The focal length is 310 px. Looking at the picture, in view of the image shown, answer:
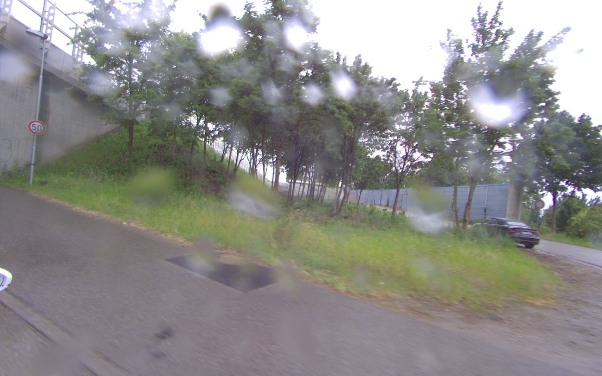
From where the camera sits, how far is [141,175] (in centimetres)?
1943

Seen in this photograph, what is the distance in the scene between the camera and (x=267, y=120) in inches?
396

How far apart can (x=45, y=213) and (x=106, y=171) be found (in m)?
11.7

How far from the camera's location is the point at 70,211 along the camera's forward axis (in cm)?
901

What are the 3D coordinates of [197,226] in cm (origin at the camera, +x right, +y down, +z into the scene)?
(-282, 77, 827)

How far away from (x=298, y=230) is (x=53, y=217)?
6119 mm

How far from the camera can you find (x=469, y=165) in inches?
444

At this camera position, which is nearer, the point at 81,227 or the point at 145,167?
the point at 81,227

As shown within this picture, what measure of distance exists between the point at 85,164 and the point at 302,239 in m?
17.1

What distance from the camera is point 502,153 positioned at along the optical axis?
13.0 m

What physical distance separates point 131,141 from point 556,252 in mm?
24609

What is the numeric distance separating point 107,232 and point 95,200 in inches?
194

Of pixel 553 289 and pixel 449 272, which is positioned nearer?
pixel 449 272

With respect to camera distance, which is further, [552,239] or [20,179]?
[552,239]

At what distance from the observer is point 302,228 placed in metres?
7.32

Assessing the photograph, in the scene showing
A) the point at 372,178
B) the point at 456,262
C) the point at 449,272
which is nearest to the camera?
the point at 449,272

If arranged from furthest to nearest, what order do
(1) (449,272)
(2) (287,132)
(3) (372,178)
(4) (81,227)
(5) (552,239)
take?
(3) (372,178) > (5) (552,239) > (2) (287,132) > (4) (81,227) > (1) (449,272)

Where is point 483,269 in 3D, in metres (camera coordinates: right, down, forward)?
(3.70, 1.43, 6.31)

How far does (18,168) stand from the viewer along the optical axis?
17922 mm

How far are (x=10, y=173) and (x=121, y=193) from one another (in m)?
9.30

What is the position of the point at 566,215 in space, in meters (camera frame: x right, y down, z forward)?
(28.23, 1.94, 33.13)

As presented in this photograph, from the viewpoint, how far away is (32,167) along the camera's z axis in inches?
743

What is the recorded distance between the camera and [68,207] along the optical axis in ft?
31.2
